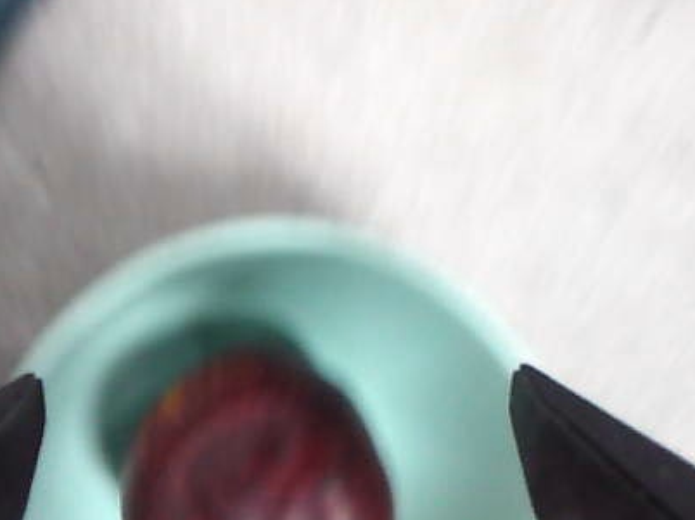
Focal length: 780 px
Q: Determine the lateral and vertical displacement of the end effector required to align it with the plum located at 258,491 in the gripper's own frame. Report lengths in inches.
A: Left by 0.2in; down by 1.4in
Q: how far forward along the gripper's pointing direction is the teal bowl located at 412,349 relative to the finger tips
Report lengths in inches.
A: Around 2.5in
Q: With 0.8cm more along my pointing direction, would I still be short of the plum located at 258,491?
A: Yes
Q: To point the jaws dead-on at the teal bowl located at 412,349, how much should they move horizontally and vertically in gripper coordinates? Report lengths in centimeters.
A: Right by 3.1cm; down by 3.1cm
